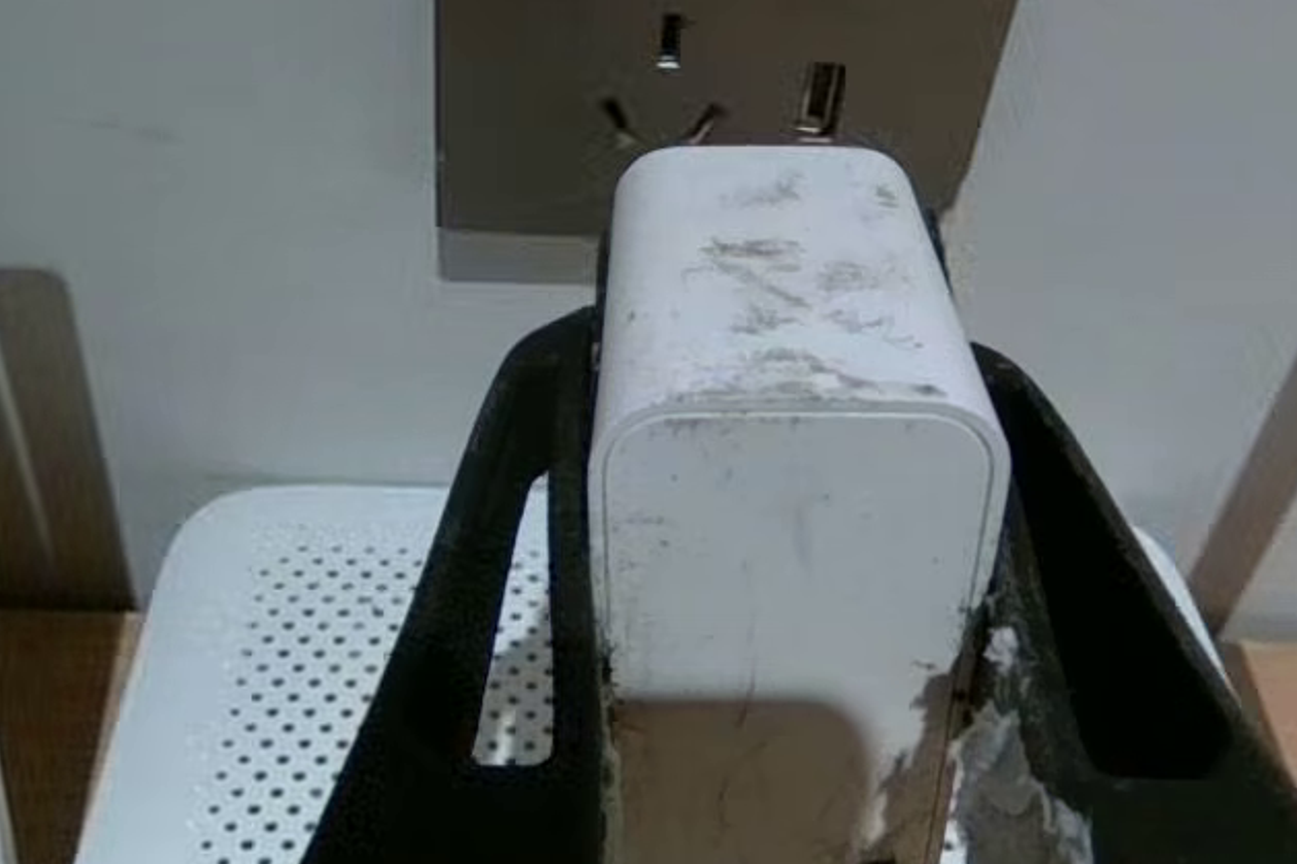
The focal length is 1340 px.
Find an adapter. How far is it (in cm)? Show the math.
Position in the image: (792, 530)
Endpoints: (589, 527), (996, 558)
Size in pixels = √((996 − 589)² + (558 − 527)²) = 408 px
Actual size ≈ 3.0 cm
Distance = focal length × actual size / size in pixels = 1340 × 3.0 / 408 = 9.9 cm
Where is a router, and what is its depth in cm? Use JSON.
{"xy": [258, 739], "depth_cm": 22.2}
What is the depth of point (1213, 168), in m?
0.23
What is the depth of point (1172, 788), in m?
0.08
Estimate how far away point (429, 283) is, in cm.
24.1
